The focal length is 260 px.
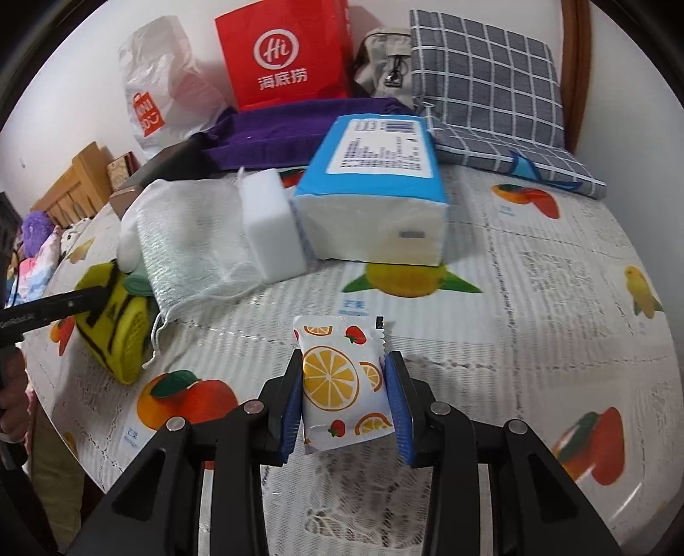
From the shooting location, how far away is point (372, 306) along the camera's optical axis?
156mm

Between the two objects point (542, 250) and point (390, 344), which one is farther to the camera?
point (542, 250)

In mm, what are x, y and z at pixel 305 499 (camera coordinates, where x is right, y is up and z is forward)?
(-20, -98, 95)

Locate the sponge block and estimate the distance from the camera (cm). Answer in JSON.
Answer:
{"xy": [271, 231], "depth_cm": 14.6}

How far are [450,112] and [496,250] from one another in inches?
10.64

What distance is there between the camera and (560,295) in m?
0.15

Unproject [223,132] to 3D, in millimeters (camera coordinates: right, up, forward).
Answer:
(-234, 300, 394)

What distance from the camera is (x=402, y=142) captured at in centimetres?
17.2

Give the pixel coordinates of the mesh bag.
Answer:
(192, 239)

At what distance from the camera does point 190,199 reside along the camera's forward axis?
16.4cm

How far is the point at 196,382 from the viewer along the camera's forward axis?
13.5cm

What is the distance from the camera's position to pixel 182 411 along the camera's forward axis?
0.12 metres

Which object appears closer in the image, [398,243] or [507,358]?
[507,358]

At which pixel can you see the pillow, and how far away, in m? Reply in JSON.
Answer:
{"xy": [487, 86], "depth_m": 0.266}

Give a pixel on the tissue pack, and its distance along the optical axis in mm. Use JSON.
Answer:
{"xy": [372, 205], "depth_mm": 140}

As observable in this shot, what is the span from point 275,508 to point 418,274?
0.16 metres

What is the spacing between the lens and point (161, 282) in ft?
0.47

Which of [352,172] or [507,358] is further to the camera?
[352,172]

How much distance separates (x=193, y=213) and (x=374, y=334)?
15.3 centimetres

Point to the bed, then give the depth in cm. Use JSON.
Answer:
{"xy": [534, 273], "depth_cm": 16.0}

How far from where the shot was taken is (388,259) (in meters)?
0.17
